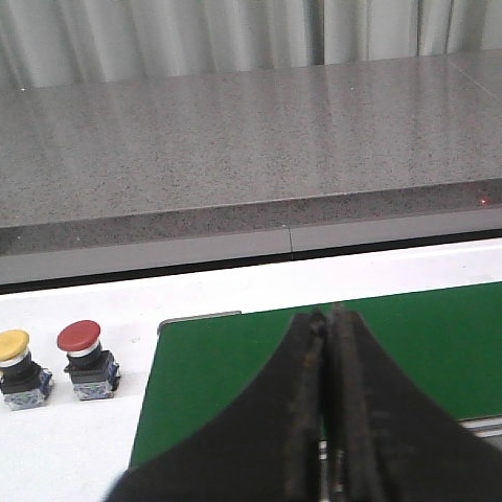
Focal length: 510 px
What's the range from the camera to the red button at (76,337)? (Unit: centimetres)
Close to 47.2 centimetres.
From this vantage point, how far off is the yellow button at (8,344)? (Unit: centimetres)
I'd estimate 47.0 centimetres.
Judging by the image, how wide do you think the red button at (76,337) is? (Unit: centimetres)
About 3.7 centimetres across.
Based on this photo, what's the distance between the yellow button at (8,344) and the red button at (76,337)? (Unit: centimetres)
It comes to 6.1 centimetres.
